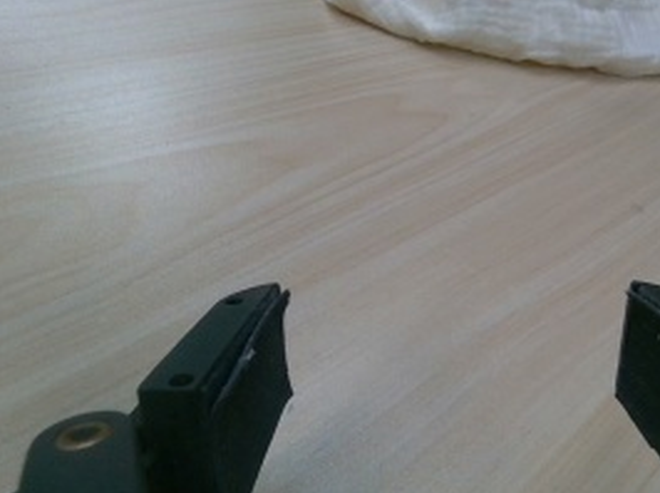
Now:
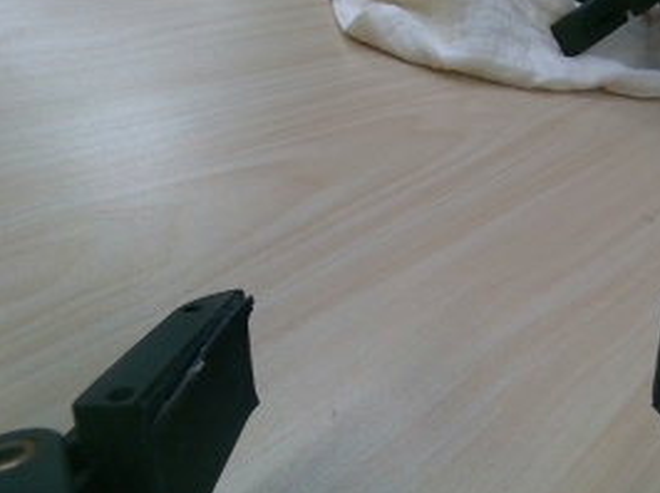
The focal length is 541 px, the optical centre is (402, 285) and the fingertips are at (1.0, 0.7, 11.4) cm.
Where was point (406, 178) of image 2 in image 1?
[385, 160]
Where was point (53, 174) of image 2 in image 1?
[5, 147]
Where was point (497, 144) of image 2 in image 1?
[482, 125]
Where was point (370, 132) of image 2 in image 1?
[350, 110]
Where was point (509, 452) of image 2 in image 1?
[478, 451]
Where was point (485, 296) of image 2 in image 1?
[460, 286]
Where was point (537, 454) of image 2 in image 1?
[507, 454]
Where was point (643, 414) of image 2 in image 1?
[620, 415]
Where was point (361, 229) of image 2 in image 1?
[332, 212]
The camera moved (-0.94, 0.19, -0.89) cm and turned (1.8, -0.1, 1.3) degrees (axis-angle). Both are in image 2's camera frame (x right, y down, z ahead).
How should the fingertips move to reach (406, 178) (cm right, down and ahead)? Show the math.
In image 1: (385, 160)
Lens distortion: small
With the camera's turn undone = (385, 160) rotated by (-1.8, 0.1, -1.3) degrees = (383, 178)
Parallax in x = 383 − 406 = -23 px
Pixels from centre = 383 − 402 = -19 px
Depth = (focal length × move right − pixels from centre × move ahead) / parallax = (541 × (-0.94) − (-19) × (-0.89)) / (-23) = (-508.54 − 16.91) / (-23) = -525.45 / (-23) = 22.8 cm
Right of the camera = (x − centre x) × depth / focal length = (406 − 402) × 22.8 / 541 = 0.2 cm
Down from the camera = (y − centre y) × depth / focal length = (178 − 285) × 22.8 / 541 = -4.5 cm
From the fingertips = (right, down, depth) − fingertips = (0.2, -4.5, 22.8) − (1.0, 0.7, 11.4) = (-0.8, -5.2, 11.4) cm
Would the fingertips close on that exact spot? no
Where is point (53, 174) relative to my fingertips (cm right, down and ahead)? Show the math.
In image 1: (5, 147)
Lens distortion: small
With the camera's turn undone = (5, 147) rotated by (-1.8, 0.1, -1.3) degrees = (6, 174)
Parallax in x = 6 − 53 = -47 px
Pixels from centre = 6 − 402 = -396 px
Depth = (focal length × move right − pixels from centre × move ahead) / parallax = (541 × (-0.94) − (-396) × (-0.89)) / (-47) = (-508.54 − 352.44) / (-47) = -860.98 / (-47) = 18.3 cm
Right of the camera = (x − centre x) × depth / focal length = (53 − 402) × 18.3 / 541 = -11.8 cm
Down from the camera = (y − centre y) × depth / focal length = (174 − 285) × 18.3 / 541 = -3.8 cm
From the fingertips = (right, down, depth) − fingertips = (-11.8, -3.8, 18.3) − (1.0, 0.7, 11.4) = (-12.8, -4.5, 6.9) cm
Would the fingertips close on that exact spot? no
